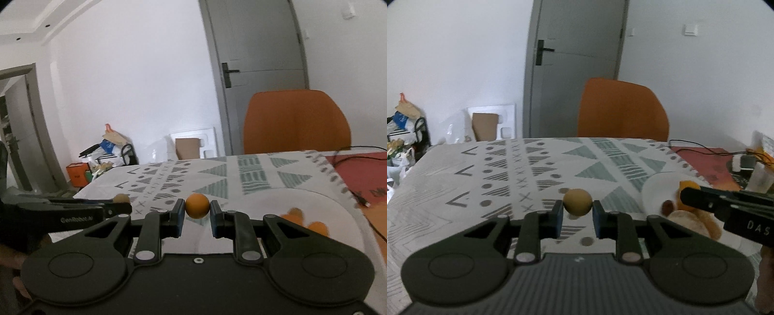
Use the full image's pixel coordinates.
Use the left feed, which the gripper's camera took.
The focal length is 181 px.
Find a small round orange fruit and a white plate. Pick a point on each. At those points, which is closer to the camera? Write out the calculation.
Small round orange fruit: pixel (197, 206), depth ≈ 12.0 cm
White plate: pixel (303, 208), depth ≈ 23.2 cm
Comparison: 12.0 < 23.2
Closer to the camera: small round orange fruit
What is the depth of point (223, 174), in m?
0.422
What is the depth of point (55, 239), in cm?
26.9
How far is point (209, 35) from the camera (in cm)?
137.0
